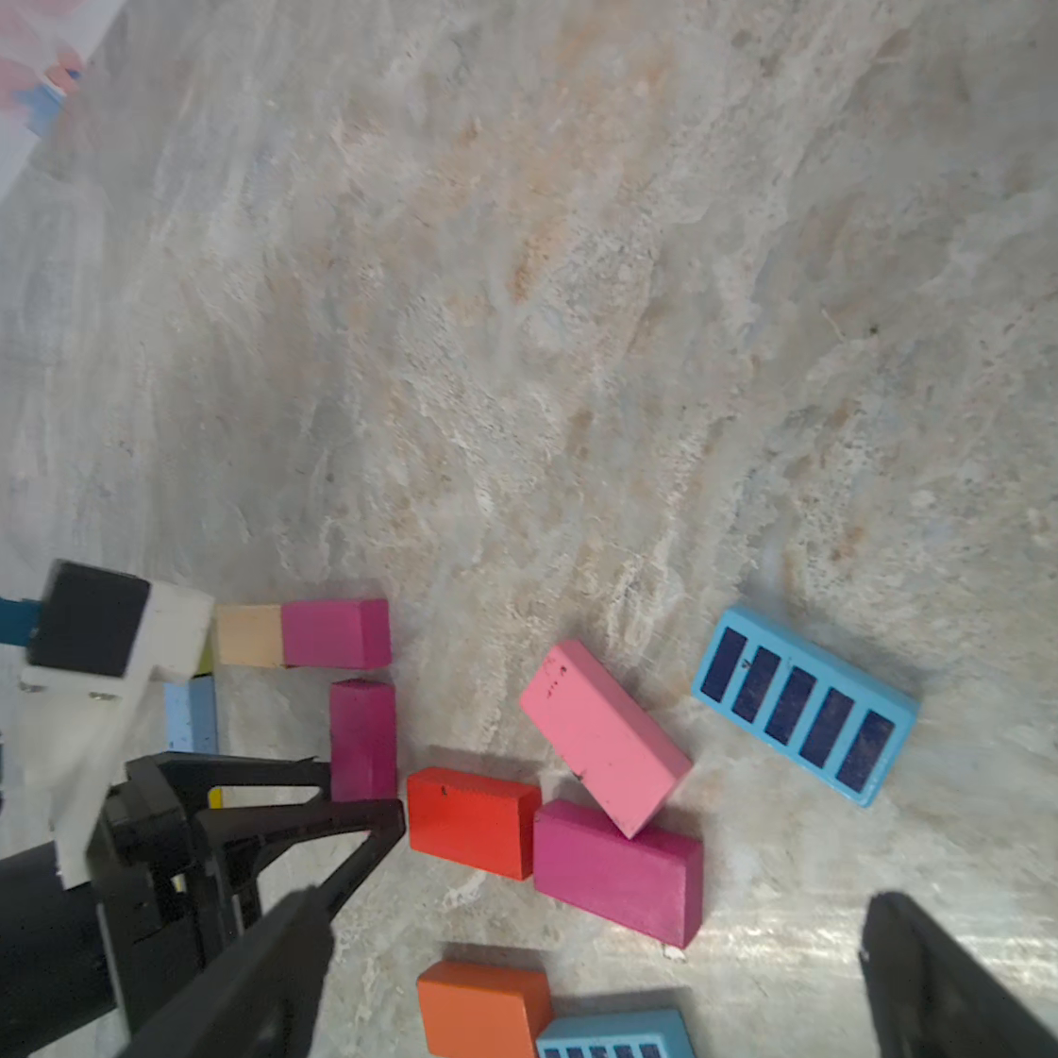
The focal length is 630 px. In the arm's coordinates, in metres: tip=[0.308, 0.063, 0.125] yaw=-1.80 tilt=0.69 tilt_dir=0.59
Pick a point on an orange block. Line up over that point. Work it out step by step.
Orange block: pixel (485, 1008)
Going straight down, the gripper lands at: (797, 750)
Offset right in the image ≈ -0.123 m
Offset up in the image ≈ -0.117 m
Image right, in the arm's axes = (cos(yaw), sin(yaw)) = (cos(-1.80), sin(-1.80)) = (-0.227, -0.974)
Image up, in the arm's axes = (-sin(yaw), cos(yaw)) = (0.974, -0.227)
Move = offset right × image right + offset up × image up = -0.123 × (-0.227, -0.974) + (-0.117) × (0.974, -0.227) = (-0.086, 0.146) m
Target = tip + move = (0.308, 0.063) + (-0.086, 0.146) = (0.222, 0.209) m
Distance to move = √((-0.086)² + 0.146²) = 0.169 m
Lined up already (within 0.02 m)? 0.169 ≥ 0.02, so no
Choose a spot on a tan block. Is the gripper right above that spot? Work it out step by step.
Tan block: pixel (245, 627)
Going straight down, the gripper lands at: (797, 750)
Offset right in the image ≈ -0.283 m
Offset up in the image ≈ 0.016 m
Image right, in the arm's axes = (cos(yaw), sin(yaw)) = (cos(-1.80), sin(-1.80)) = (-0.227, -0.974)
Image up, in the arm's axes = (-sin(yaw), cos(yaw)) = (0.974, -0.227)
Move = offset right × image right + offset up × image up = -0.283 × (-0.227, -0.974) + 0.016 × (0.974, -0.227) = (0.080, 0.272) m
Target = tip + move = (0.308, 0.063) + (0.080, 0.272) = (0.388, 0.335) m
Distance to move = √(0.080² + 0.272²) = 0.284 m
Lined up (within 0.02 m)? 0.284 ≥ 0.02, so no
